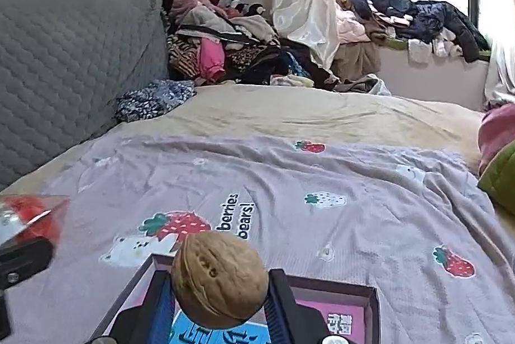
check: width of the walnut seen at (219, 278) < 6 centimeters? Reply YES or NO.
YES
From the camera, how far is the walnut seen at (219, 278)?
10.0 centimeters
